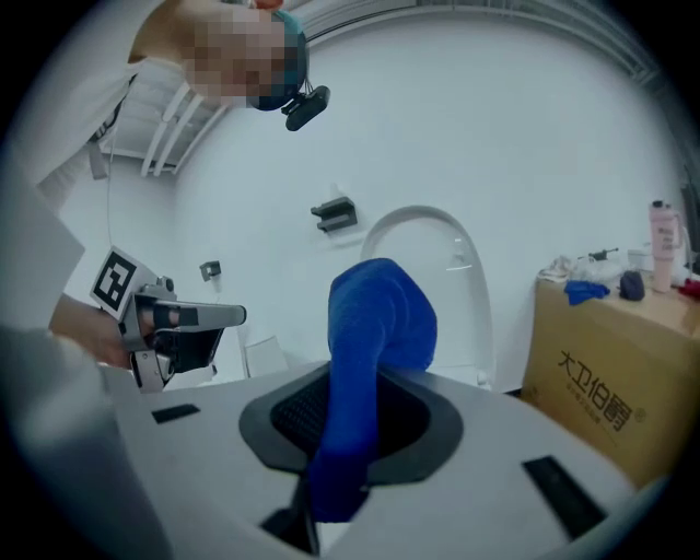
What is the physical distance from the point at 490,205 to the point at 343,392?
774mm

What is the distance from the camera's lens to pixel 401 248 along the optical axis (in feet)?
1.623

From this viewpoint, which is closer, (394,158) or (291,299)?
(394,158)

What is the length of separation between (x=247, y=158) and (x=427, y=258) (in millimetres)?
1284

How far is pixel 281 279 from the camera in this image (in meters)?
0.894

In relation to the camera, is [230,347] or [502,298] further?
[230,347]

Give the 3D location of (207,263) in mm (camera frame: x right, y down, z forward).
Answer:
(-1128, -147, 1039)

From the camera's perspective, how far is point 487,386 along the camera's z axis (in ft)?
1.098

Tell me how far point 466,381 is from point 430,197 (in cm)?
64.9

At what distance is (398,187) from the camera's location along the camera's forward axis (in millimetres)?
611

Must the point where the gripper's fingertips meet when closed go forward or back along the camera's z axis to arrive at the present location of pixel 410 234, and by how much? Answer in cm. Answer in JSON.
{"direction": "forward", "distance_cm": 37.6}

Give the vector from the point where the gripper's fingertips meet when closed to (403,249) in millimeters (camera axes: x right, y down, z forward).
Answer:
(163, -152, 387)

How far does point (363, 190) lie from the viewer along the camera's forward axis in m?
0.662

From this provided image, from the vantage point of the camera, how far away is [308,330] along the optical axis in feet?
2.893

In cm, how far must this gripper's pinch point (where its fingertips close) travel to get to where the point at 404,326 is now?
4.8

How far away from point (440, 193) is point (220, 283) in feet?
5.212

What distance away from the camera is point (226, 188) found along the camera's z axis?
969 mm

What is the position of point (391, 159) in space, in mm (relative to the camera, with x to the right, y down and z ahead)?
(164, -521, 597)

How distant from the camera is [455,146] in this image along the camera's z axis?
0.496 m

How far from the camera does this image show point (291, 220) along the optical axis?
31.92 inches

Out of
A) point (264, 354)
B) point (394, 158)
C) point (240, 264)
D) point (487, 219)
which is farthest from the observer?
point (240, 264)

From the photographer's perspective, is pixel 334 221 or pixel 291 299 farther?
pixel 291 299

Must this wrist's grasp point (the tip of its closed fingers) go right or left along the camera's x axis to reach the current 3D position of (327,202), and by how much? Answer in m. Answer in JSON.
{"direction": "left", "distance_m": 0.093}

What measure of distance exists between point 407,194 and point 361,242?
0.277 m

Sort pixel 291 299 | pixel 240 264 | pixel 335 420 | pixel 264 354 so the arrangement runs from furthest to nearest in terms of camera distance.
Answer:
pixel 240 264
pixel 291 299
pixel 264 354
pixel 335 420

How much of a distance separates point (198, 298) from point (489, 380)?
226.0 cm

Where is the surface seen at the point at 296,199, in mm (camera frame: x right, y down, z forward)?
(-287, -427, 781)
